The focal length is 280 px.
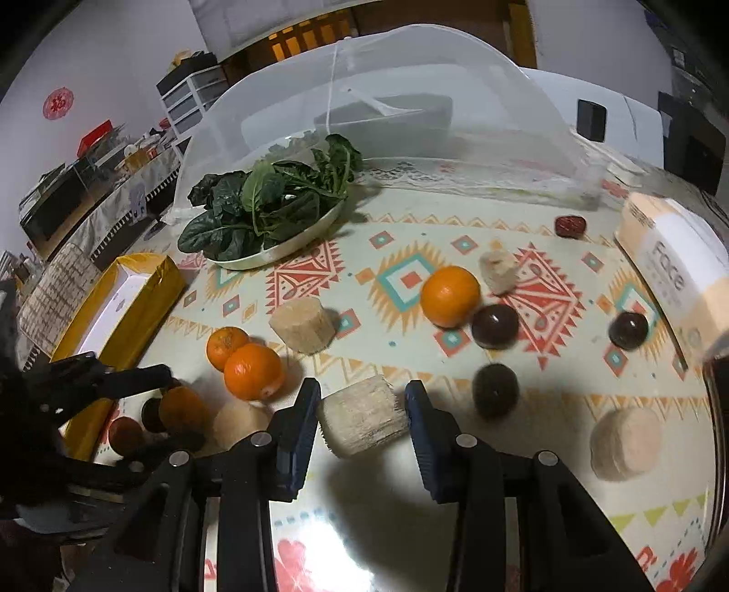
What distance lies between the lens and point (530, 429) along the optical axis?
0.115m

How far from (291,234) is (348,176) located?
83mm

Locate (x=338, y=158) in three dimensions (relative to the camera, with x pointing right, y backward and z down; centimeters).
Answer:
(-2.0, -23.5, -14.8)

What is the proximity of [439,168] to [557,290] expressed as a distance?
0.578 feet

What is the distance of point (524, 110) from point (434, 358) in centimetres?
26.5

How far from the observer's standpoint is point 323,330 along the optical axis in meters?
0.171

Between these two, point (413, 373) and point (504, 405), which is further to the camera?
point (413, 373)

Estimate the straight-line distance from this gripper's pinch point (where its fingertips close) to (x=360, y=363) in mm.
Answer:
37

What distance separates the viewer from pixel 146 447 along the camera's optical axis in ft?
0.344

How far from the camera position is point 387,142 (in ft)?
0.835

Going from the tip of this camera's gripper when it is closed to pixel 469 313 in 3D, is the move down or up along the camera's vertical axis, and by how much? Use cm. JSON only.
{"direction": "up", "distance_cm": 3.7}

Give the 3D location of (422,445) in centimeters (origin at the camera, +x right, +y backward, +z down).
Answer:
(2.0, -8.3, 4.3)

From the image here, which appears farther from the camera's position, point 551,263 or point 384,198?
point 384,198

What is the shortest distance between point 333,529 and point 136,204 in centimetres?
64.0

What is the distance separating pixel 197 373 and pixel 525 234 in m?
0.290

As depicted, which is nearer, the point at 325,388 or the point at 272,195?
the point at 325,388

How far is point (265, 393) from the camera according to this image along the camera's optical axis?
0.482 ft

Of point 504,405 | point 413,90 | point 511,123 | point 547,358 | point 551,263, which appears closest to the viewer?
point 504,405

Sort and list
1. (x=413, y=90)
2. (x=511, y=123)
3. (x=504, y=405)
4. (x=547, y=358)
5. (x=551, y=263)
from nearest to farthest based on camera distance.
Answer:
(x=504, y=405), (x=547, y=358), (x=551, y=263), (x=511, y=123), (x=413, y=90)

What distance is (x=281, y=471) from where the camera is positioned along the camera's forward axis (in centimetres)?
6.9

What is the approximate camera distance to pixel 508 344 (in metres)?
0.139

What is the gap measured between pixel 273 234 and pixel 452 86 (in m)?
0.277

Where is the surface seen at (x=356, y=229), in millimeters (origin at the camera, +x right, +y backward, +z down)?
(-3, -251, -79)

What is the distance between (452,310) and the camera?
0.145 m

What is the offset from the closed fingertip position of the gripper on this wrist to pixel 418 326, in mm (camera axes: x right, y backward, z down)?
(35, -42, -29)

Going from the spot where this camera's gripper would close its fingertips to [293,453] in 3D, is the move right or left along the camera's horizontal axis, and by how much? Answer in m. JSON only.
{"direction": "left", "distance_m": 0.020}

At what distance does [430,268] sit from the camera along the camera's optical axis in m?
0.199
